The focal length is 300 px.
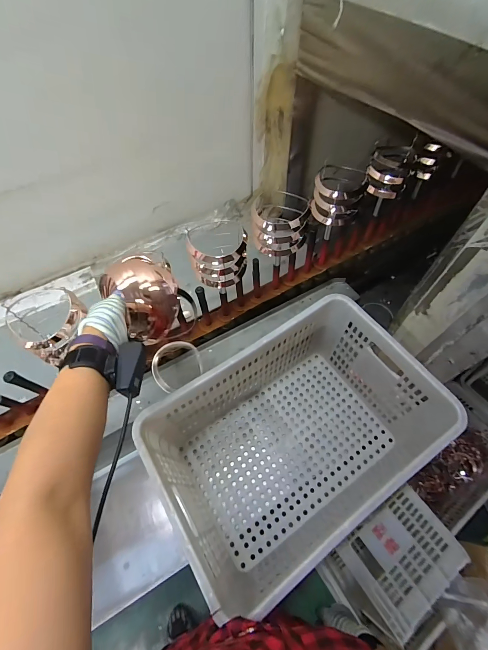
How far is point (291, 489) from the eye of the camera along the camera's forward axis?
725mm

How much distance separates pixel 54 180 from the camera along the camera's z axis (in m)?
0.80

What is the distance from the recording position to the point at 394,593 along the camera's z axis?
0.74 meters

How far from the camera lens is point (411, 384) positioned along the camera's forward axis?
0.62 meters

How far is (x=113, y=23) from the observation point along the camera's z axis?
24.92 inches

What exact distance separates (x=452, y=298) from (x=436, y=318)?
0.06 m

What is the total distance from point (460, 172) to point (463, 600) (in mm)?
1196

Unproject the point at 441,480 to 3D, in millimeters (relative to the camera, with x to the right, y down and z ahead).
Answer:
(808, 636, 1226)

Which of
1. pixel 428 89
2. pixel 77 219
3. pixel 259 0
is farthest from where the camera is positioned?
pixel 77 219

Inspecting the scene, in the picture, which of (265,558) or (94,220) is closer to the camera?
(265,558)

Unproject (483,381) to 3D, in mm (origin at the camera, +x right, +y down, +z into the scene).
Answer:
(1144, 272, 1434)

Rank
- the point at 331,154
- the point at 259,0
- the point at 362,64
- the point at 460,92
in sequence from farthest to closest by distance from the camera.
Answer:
the point at 331,154, the point at 259,0, the point at 362,64, the point at 460,92

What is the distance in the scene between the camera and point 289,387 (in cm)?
85.8

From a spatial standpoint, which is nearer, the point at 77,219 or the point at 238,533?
the point at 238,533

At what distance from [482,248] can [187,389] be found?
56.2cm

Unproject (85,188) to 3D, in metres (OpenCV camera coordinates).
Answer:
(-0.436, -0.374, 0.824)

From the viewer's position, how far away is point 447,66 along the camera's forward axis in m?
0.41

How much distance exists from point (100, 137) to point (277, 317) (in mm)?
651

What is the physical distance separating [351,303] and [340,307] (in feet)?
0.11

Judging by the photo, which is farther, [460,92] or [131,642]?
[131,642]

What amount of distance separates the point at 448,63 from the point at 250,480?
851mm

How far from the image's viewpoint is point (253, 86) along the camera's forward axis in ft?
2.43

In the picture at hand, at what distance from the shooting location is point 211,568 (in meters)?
0.49
